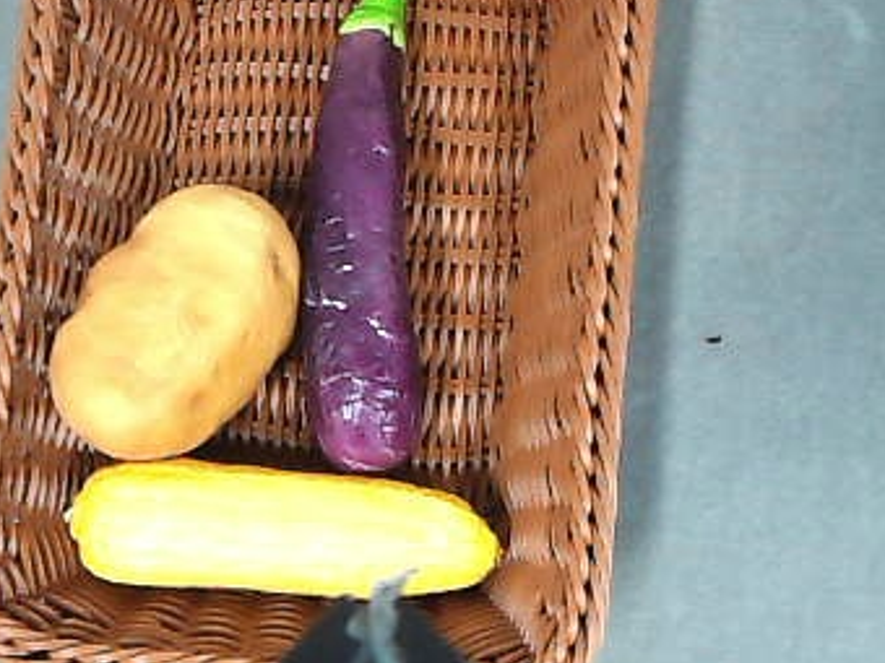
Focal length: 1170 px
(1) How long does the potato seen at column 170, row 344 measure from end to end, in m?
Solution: approximately 0.089 meters
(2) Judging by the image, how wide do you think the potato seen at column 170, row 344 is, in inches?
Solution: approximately 2.5 inches
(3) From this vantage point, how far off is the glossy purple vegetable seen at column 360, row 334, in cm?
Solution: approximately 36.0 centimeters
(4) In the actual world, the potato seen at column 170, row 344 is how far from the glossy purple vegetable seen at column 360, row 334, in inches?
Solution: approximately 2.3 inches
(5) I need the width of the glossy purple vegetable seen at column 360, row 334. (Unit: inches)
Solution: approximately 1.2 inches
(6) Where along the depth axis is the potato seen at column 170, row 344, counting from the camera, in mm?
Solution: approximately 349 millimeters
